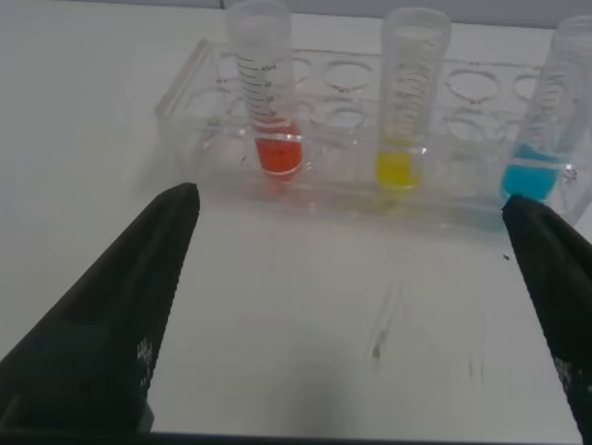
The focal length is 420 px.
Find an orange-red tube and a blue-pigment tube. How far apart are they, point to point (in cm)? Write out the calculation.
Orange-red tube: pixel (269, 94), depth ≈ 21.3 cm
Blue-pigment tube: pixel (555, 114), depth ≈ 19.7 cm
Offset in the image plane ≈ 14.0 cm
Depth offset = 21.3 - 19.7 = 1.6 cm
Straight-line distance = sqrt(offset in the image plane^2 + depth offset^2) = sqrt(14.0^2 + 1.6^2) = 14.1 cm
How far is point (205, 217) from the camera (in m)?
0.28
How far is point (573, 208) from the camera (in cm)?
26.5
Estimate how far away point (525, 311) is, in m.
0.23
